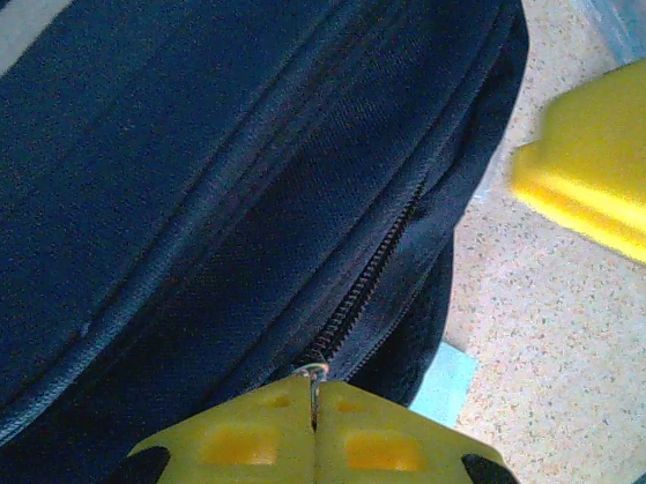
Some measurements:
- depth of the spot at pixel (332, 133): 0.12 m.
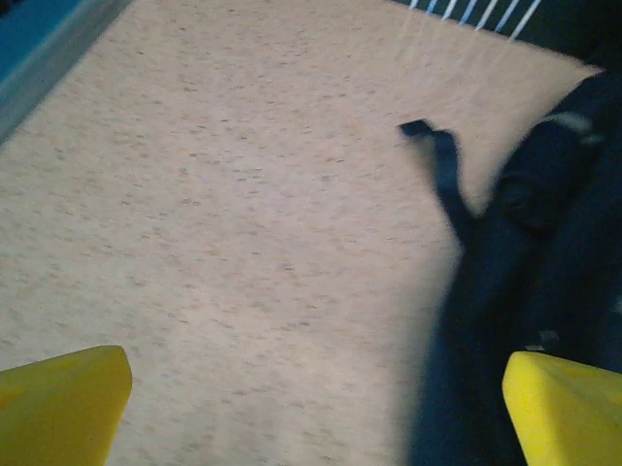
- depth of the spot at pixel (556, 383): 0.07 m.
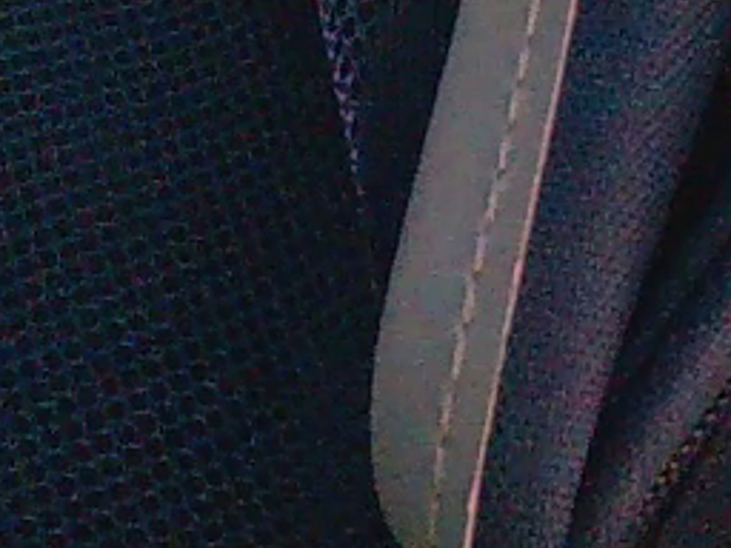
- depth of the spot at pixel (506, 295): 0.08 m.
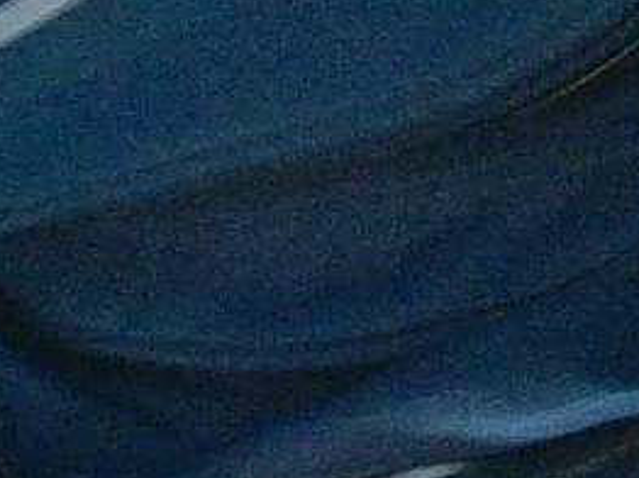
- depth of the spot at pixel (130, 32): 0.21 m.
